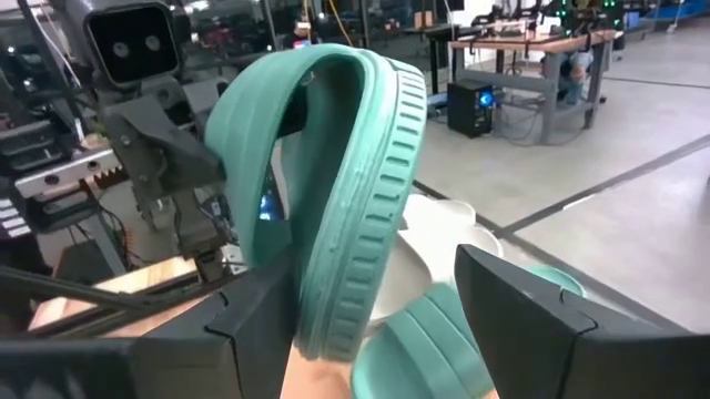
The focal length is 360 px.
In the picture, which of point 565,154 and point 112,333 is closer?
point 112,333

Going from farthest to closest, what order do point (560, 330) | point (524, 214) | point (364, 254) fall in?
point (524, 214), point (364, 254), point (560, 330)

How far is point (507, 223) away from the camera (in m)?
2.27

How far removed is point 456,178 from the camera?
9.521ft

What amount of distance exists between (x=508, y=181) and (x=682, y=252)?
111.4cm

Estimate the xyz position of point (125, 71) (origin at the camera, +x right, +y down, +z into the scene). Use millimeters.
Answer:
(-142, -78, 223)

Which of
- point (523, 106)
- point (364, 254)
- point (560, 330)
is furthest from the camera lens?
point (523, 106)

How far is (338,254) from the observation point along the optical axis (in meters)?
0.09

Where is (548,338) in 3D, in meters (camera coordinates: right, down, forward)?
(0.036, 0.026, 0.066)

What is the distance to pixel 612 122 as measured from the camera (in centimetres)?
334.2

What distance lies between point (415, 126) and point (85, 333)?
80.2 centimetres

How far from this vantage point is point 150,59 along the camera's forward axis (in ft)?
0.74

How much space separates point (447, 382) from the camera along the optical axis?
0.29 meters

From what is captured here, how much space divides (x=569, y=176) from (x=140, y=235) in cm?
314.9

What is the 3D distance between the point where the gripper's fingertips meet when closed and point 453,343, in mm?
234

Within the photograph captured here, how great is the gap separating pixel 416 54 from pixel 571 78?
2.29 meters

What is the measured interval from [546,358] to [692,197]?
2.96 metres

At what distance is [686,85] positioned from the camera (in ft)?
12.14

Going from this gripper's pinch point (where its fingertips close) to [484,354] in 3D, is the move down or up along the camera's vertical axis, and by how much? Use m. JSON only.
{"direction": "down", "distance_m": 0.021}

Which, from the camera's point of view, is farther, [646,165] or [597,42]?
[597,42]

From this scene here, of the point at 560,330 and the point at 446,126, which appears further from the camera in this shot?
the point at 446,126

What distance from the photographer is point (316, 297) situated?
0.295ft

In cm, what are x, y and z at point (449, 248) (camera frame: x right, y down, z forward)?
(11.2, 6.1, 41.9)

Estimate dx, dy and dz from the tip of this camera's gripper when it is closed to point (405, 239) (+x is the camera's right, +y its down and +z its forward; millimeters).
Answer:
(52, 34, 321)

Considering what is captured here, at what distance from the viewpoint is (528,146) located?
3.20 m

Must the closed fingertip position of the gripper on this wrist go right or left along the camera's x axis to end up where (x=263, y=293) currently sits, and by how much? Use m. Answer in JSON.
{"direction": "left", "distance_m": 0.028}

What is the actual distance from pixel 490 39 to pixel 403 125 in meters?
3.78
